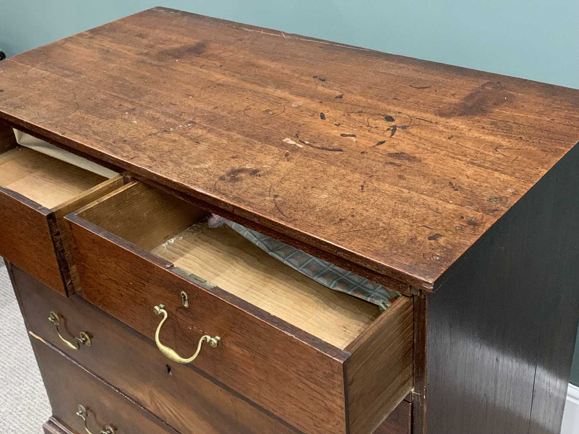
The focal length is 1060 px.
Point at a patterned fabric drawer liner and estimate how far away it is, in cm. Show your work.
Pixel: (314, 266)
Edge pixels: (210, 217), (391, 303)
Size in the image = √((391 - 210)² + (303 - 217)²) = 200 px
Real size ≈ 28.0 cm
Depth = focal length × real size / size in the image = 1060 × 28.0 / 200 = 148.4 cm
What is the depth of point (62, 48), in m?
1.86
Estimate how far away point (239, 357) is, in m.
1.31
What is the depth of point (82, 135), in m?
1.52
